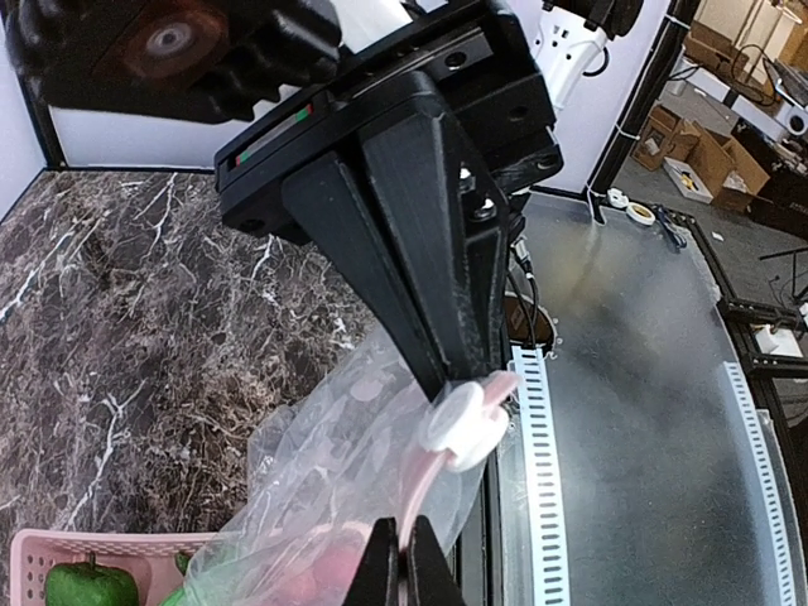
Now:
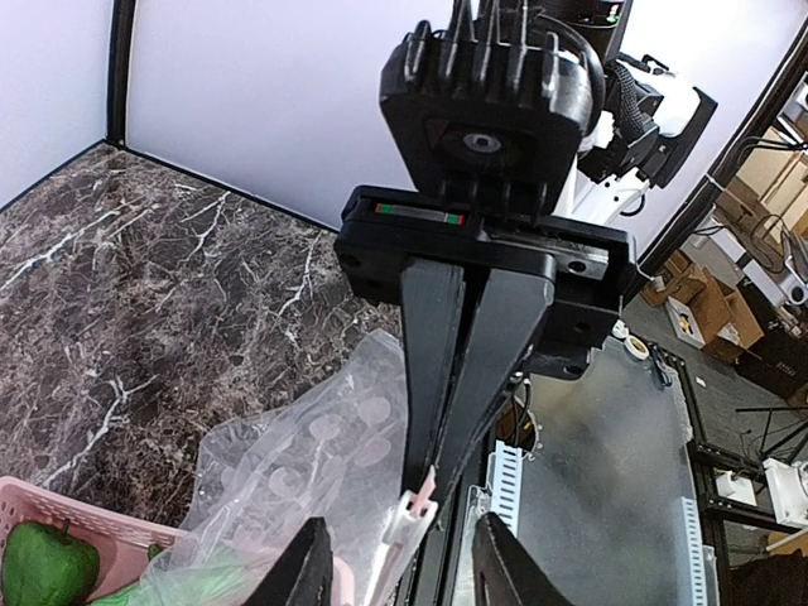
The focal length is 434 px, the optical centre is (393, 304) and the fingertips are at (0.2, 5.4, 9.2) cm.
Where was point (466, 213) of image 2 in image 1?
[310, 99]
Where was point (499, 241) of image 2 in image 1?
[356, 97]
